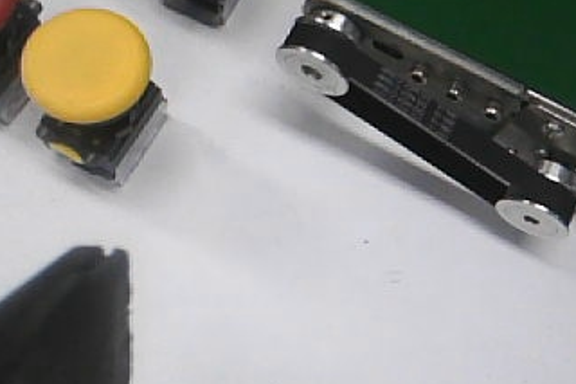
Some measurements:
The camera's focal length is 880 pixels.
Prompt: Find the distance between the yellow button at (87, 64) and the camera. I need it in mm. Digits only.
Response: 276

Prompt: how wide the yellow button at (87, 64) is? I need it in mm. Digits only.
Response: 38

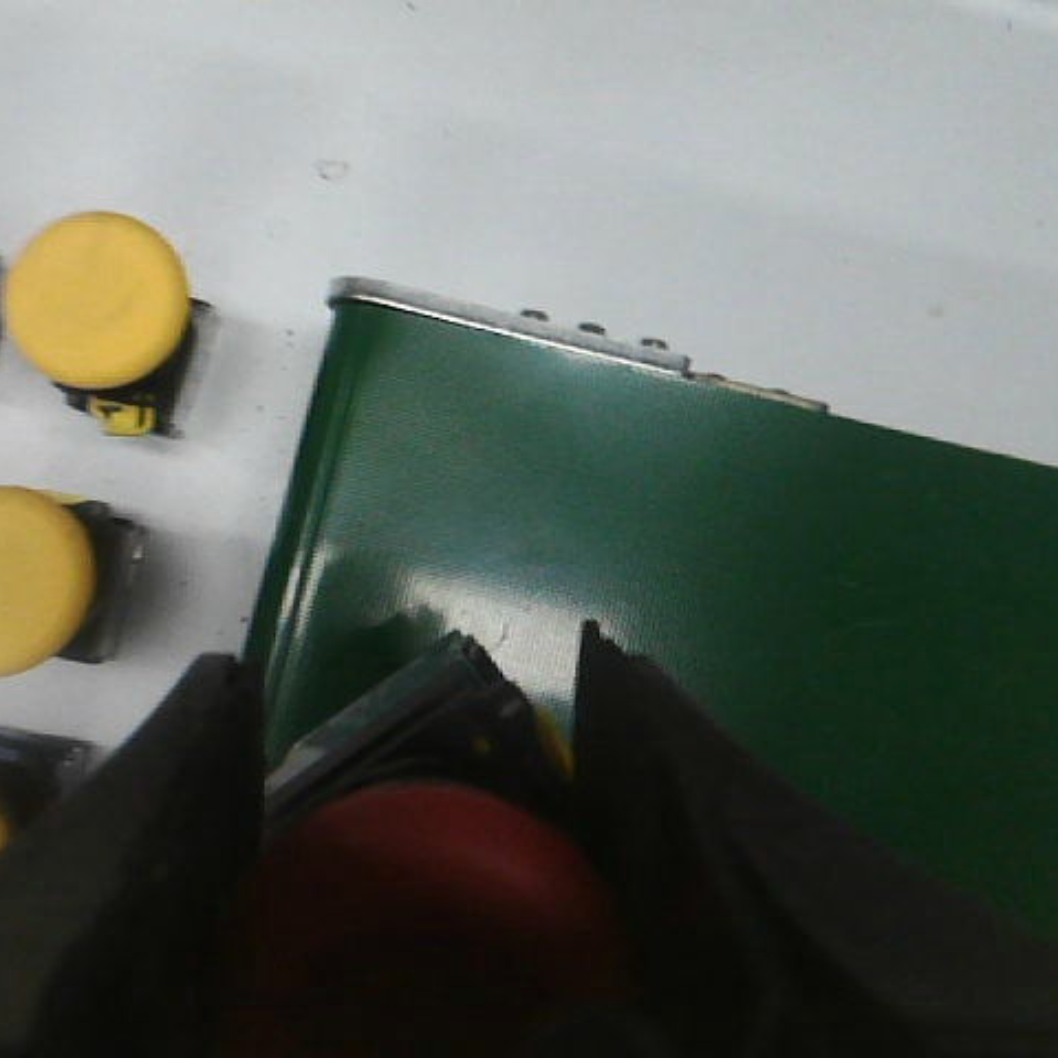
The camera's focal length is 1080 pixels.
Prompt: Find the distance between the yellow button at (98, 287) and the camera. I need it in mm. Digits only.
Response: 229

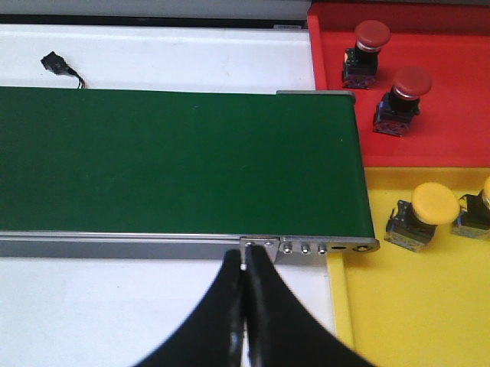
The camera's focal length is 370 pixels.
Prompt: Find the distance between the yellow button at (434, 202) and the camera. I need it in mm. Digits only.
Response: 309

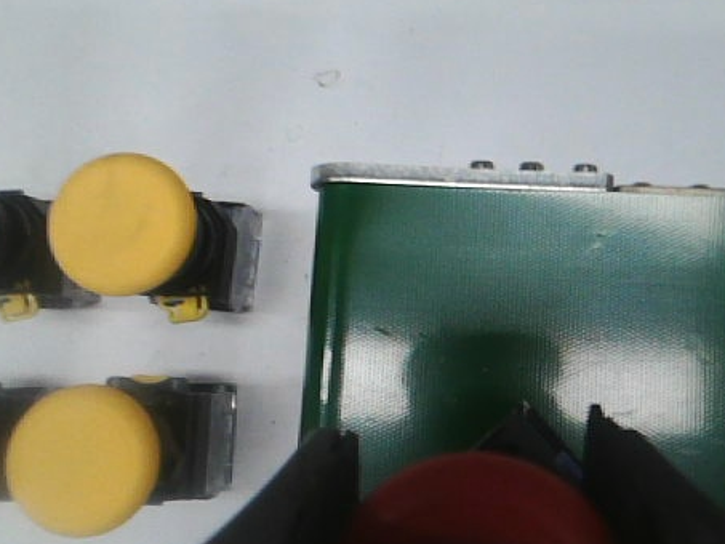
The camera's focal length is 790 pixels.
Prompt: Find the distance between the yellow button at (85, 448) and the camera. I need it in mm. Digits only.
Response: 201

